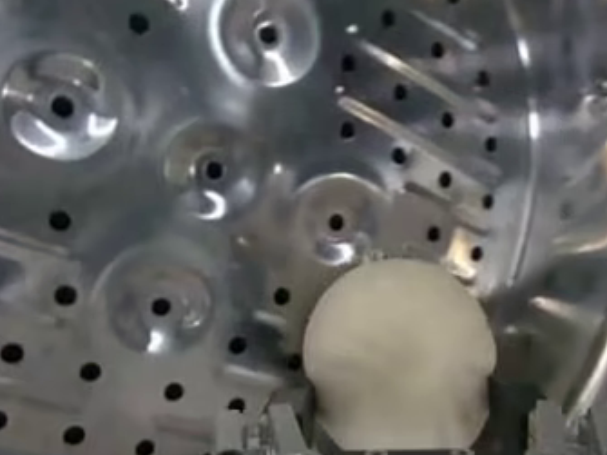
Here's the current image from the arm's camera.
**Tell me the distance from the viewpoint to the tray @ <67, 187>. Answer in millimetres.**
205 millimetres

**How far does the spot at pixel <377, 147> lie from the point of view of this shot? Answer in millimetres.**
240 millimetres

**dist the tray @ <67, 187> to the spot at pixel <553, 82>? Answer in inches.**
8 inches

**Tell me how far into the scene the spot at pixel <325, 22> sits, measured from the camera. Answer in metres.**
0.23 metres

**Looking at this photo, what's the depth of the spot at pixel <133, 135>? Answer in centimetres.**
21 centimetres

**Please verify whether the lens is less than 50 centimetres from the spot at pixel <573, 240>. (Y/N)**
Y

